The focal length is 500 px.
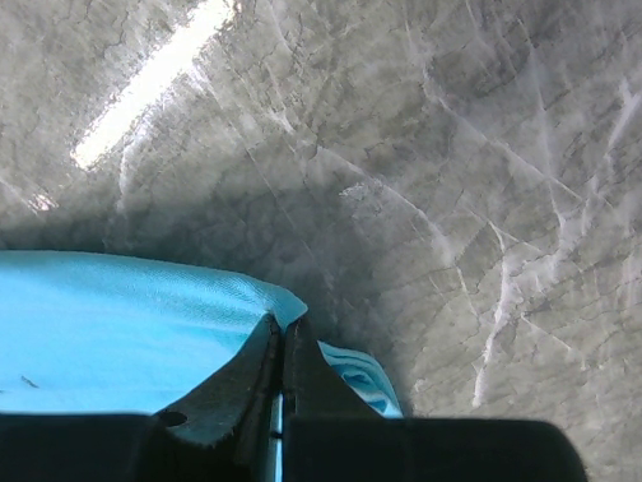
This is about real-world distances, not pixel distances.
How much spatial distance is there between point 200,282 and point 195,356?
0.143 ft

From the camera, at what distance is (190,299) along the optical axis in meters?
0.186

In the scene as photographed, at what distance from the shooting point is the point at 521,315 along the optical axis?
0.642ft

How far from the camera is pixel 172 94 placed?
6.43 inches

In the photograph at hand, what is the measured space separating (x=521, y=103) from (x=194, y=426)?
0.431ft

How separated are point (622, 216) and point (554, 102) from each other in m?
0.048

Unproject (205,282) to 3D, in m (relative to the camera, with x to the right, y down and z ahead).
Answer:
(-0.043, 0.015, 0.183)

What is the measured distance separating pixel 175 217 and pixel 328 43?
3.39 inches

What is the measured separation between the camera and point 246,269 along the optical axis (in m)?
0.200

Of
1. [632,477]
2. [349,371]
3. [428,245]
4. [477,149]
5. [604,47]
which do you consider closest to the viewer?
[604,47]

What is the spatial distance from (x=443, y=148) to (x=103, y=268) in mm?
135

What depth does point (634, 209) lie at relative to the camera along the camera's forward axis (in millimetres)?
166

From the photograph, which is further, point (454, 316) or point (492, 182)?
point (454, 316)

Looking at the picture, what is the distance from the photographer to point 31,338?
22.1 cm

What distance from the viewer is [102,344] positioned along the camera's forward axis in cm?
21.5

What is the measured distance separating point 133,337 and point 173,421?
14.9 centimetres

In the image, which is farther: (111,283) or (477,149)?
(111,283)

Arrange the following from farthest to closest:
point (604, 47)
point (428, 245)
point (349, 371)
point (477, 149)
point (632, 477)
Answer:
1. point (632, 477)
2. point (349, 371)
3. point (428, 245)
4. point (477, 149)
5. point (604, 47)

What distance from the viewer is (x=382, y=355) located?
217 mm

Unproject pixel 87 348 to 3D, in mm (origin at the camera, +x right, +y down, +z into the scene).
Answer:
(-105, 48, 219)

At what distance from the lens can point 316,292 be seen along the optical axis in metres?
0.202

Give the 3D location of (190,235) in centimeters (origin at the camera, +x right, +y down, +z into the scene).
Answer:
(-5.1, -0.2, 19.4)

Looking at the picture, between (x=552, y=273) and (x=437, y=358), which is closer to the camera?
(x=552, y=273)
